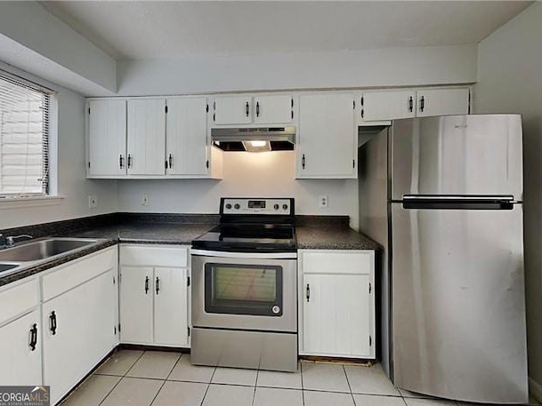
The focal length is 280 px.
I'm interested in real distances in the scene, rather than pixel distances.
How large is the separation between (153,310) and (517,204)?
2442mm

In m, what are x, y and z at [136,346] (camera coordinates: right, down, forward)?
(-1.03, 1.11, 2.18)

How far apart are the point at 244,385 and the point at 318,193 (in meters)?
1.64

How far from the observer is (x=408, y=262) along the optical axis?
1.69m

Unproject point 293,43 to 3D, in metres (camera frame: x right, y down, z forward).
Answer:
(0.17, -1.19, 2.11)

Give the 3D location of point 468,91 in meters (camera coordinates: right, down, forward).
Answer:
(1.54, -0.87, 2.18)

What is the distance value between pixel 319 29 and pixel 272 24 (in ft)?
1.08

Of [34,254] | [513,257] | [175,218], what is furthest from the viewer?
[175,218]

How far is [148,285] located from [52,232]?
84 centimetres

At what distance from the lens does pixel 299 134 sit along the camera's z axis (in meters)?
2.31

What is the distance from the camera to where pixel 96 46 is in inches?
85.9

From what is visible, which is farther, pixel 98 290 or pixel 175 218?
pixel 175 218

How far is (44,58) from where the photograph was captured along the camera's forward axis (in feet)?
5.81

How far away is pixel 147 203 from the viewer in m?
2.84

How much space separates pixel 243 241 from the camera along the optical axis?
1992 mm

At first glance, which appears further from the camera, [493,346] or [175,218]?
[175,218]

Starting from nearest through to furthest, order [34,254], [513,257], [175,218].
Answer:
[513,257], [34,254], [175,218]

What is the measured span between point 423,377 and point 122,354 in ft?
6.82

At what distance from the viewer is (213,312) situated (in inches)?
77.5

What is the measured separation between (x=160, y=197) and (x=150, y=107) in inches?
34.1

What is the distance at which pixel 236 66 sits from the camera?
231 cm

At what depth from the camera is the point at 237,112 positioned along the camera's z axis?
7.74 ft

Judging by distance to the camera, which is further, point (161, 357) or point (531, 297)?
point (161, 357)
